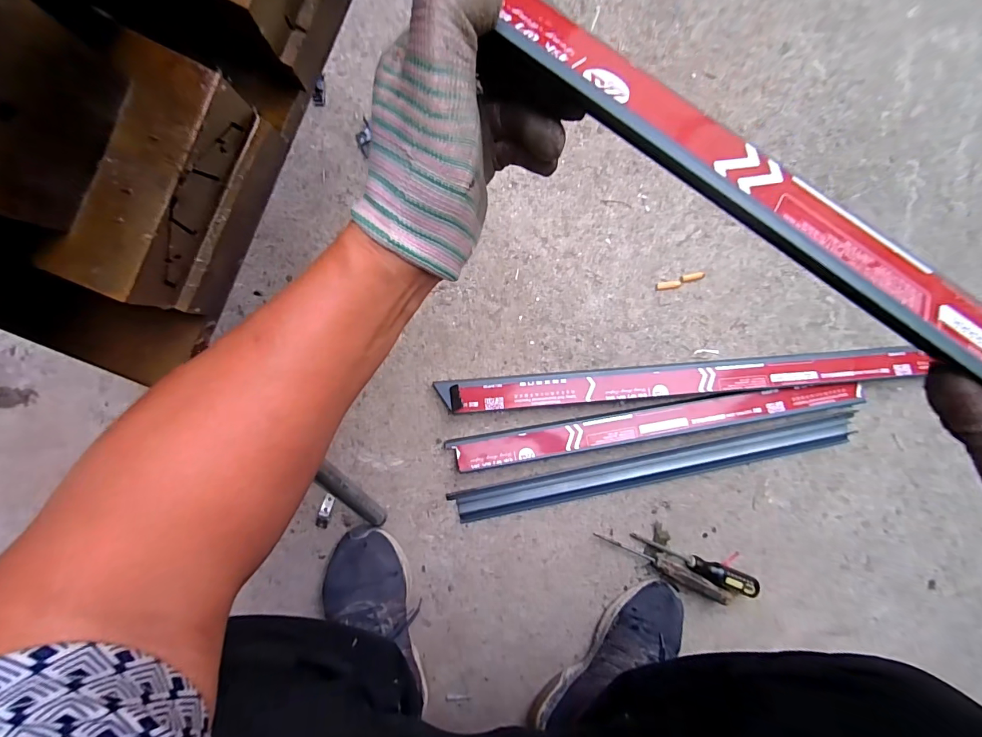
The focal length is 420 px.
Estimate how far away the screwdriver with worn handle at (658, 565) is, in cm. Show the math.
Edge pixels: (602, 534), (724, 605)
Actual span ≈ 21.1 cm
Span in the image = √((724 − 602)² + (605 − 534)²) = 141 px
Depth = focal length × actual span ÷ span in the image = 420 × 21.1 ÷ 141 = 62.9 cm
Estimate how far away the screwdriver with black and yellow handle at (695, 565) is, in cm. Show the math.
Edge pixels: (631, 535), (759, 593)
Actual span ≈ 21.0 cm
Span in the image = √((759 − 631)² + (593 − 535)²) = 141 px
Depth = focal length × actual span ÷ span in the image = 420 × 21.0 ÷ 141 = 62.6 cm
